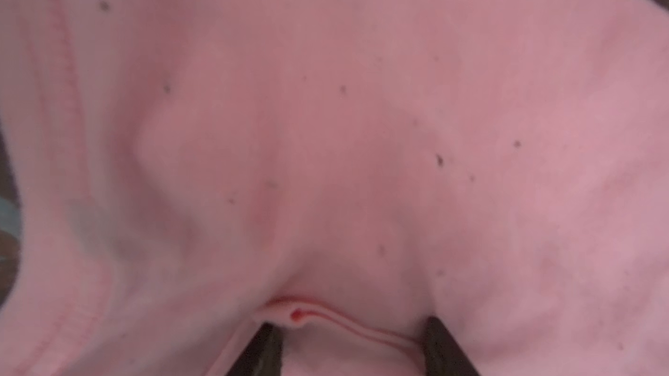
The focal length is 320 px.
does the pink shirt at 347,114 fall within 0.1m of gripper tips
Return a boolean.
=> True
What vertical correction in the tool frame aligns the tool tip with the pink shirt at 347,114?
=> Up by 0.058m
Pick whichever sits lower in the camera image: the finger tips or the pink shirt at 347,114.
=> The finger tips
